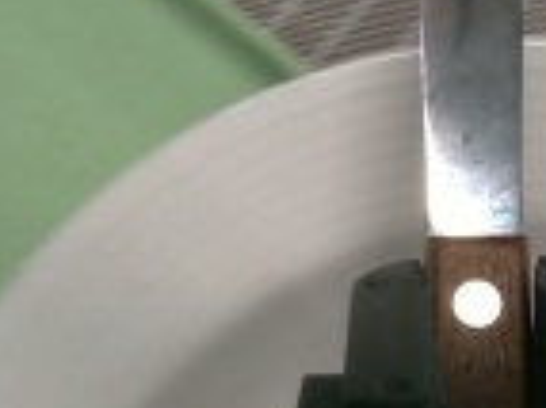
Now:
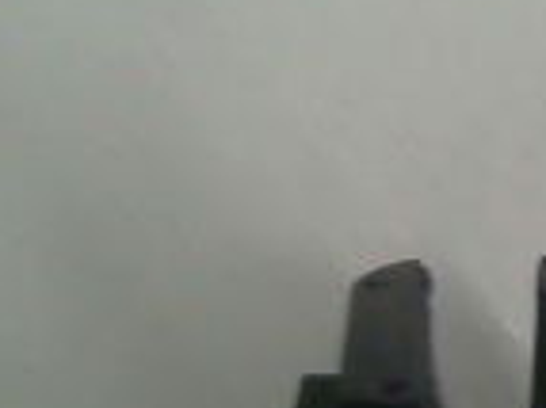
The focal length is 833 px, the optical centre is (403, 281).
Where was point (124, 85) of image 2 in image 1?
out of view
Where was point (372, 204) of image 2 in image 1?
out of view
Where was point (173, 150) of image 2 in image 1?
out of view
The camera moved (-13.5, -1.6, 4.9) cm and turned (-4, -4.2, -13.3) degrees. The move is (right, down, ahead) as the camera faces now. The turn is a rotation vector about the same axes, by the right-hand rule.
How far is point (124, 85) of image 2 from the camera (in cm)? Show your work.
In image 1: out of view, so can't triangulate
Estimated depth ≈ 15.3 cm
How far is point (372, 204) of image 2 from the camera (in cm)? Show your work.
In image 1: out of view, so can't triangulate
Estimated depth ≈ 14.4 cm
